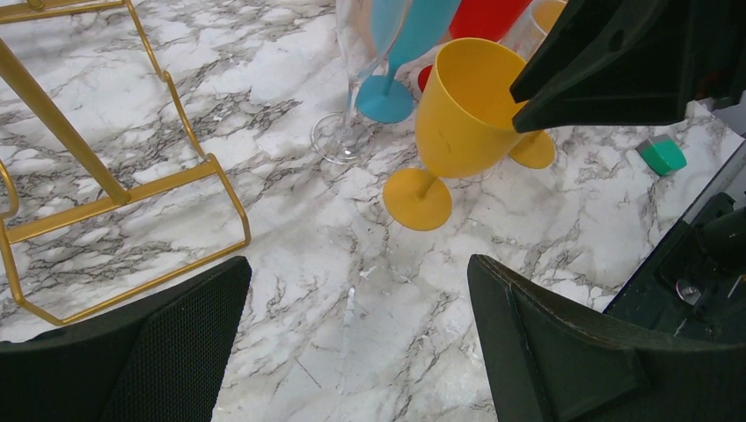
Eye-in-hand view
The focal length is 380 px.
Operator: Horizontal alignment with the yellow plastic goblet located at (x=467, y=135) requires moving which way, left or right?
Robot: right
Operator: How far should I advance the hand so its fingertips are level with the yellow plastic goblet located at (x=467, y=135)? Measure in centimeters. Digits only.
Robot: 12.1
